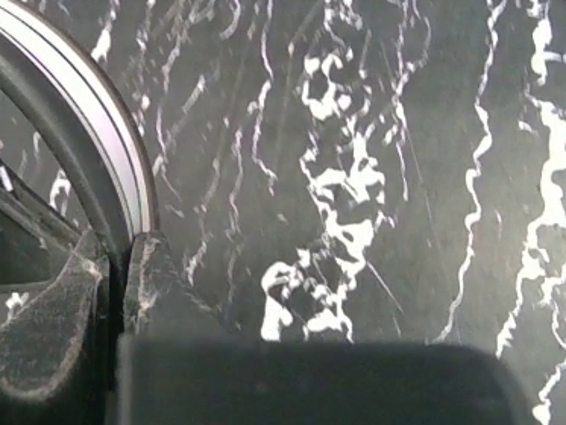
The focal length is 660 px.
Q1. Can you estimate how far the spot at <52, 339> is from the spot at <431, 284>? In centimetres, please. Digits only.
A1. 31.1

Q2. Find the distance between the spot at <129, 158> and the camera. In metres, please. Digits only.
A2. 0.130

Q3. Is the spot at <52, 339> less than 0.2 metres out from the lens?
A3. Yes

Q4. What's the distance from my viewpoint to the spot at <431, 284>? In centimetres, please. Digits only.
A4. 37.3

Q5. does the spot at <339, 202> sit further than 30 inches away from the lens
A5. No

